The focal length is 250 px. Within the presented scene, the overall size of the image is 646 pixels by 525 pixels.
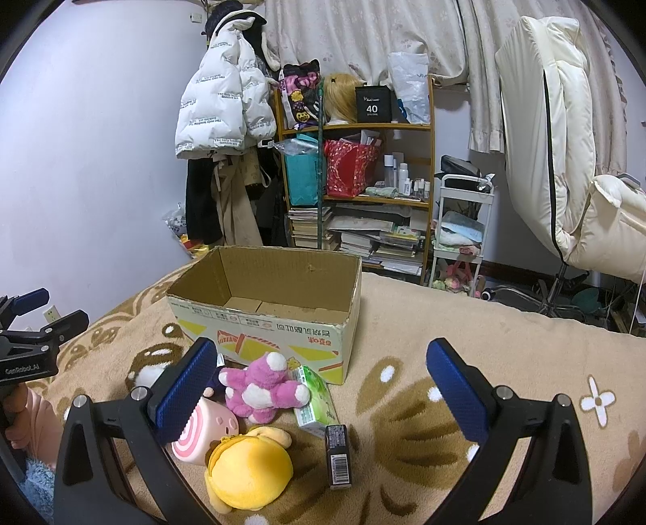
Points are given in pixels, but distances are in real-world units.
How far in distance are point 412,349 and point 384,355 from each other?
0.147 feet

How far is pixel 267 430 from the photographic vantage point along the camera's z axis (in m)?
0.211

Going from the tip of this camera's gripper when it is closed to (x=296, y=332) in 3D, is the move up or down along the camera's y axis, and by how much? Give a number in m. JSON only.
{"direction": "down", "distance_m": 0.030}

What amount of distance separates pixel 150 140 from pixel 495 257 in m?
1.957

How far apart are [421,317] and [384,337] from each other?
8.3cm

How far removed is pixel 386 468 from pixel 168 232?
1427 millimetres

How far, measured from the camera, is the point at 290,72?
2.692ft

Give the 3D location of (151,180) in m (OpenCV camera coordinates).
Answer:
(-0.906, -0.465, 1.035)

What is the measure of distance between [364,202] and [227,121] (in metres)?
0.677

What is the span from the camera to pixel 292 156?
100.0 centimetres

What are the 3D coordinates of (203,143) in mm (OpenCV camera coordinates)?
(-450, -472, 787)

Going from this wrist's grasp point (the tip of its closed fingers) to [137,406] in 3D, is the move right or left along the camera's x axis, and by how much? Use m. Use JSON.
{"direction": "left", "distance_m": 0.059}

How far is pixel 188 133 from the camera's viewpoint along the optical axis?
76.5cm

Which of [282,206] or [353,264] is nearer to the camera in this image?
[353,264]

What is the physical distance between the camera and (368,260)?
1.173 meters

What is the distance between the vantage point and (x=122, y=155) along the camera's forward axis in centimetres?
85.3

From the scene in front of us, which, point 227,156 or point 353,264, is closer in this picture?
point 353,264

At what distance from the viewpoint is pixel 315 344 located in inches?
10.04

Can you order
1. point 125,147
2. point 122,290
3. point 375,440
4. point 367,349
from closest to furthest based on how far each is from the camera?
point 375,440 → point 367,349 → point 125,147 → point 122,290

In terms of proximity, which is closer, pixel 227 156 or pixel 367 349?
pixel 367 349

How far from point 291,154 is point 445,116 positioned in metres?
0.765

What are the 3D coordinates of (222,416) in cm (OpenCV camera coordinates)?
(-10.5, 15.6, 21.3)

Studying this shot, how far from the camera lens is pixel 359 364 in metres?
0.320

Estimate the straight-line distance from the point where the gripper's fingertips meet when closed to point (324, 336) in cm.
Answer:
12.0

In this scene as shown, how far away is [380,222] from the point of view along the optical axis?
111.8cm

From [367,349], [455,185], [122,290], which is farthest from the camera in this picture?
[122,290]

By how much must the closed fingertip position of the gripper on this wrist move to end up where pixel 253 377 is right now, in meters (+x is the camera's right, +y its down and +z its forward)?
(-0.068, 0.072, 0.093)
